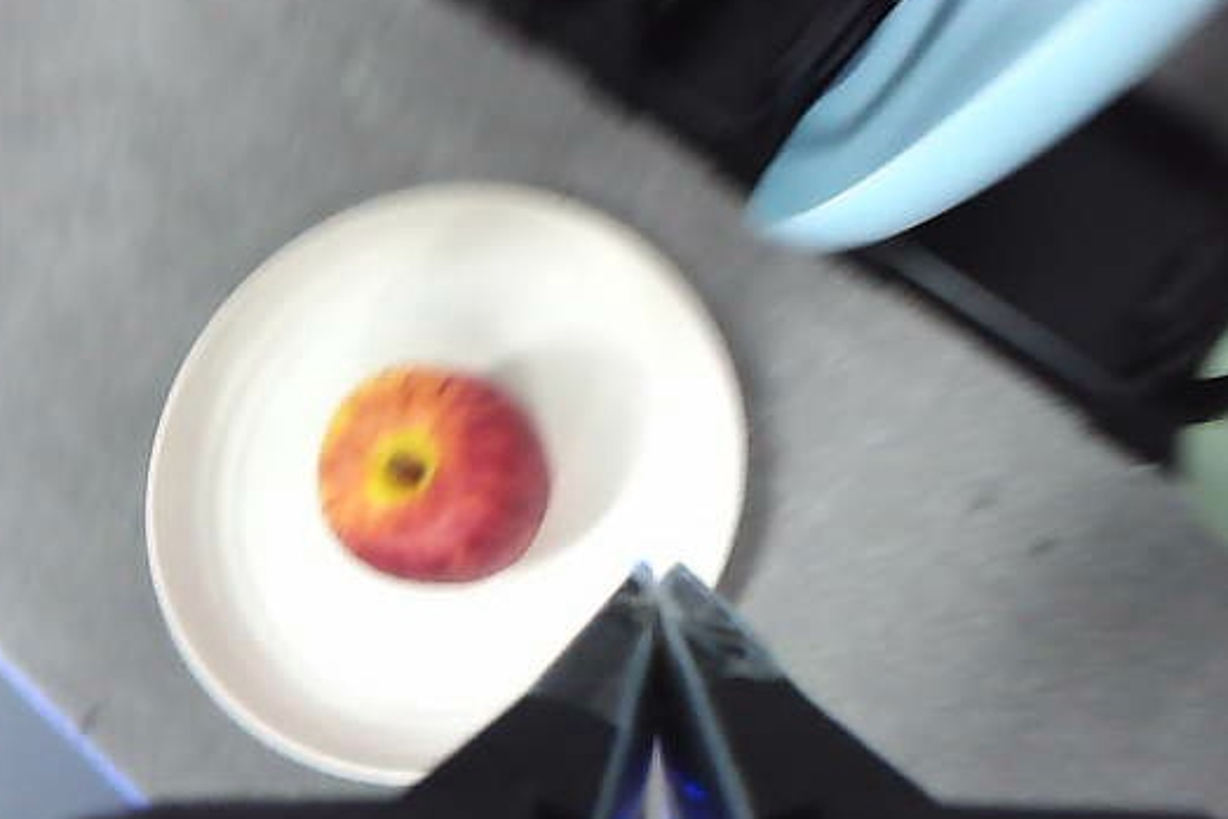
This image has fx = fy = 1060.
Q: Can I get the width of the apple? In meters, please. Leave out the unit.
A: 0.069
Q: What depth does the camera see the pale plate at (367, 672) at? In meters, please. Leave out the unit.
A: 0.357
